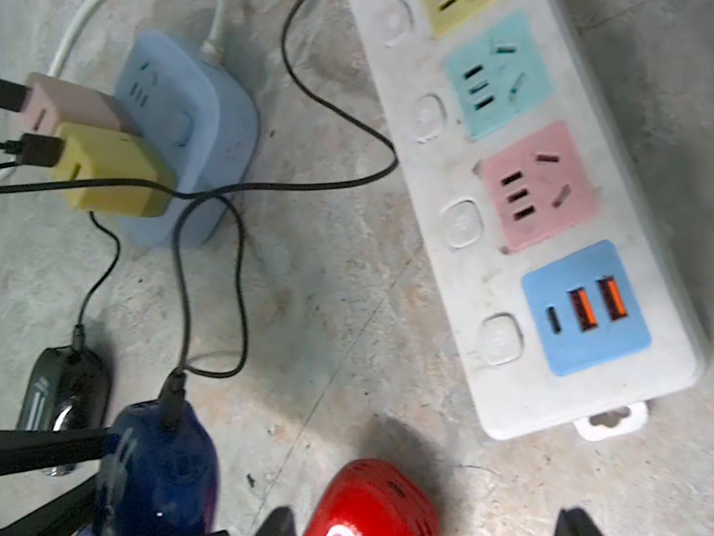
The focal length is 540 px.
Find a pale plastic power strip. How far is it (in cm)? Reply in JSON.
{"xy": [486, 249], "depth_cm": 19.7}
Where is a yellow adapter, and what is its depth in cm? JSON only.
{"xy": [101, 152], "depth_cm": 26.2}
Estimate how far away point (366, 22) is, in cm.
23.0
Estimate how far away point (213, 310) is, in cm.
30.3
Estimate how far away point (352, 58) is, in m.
0.268
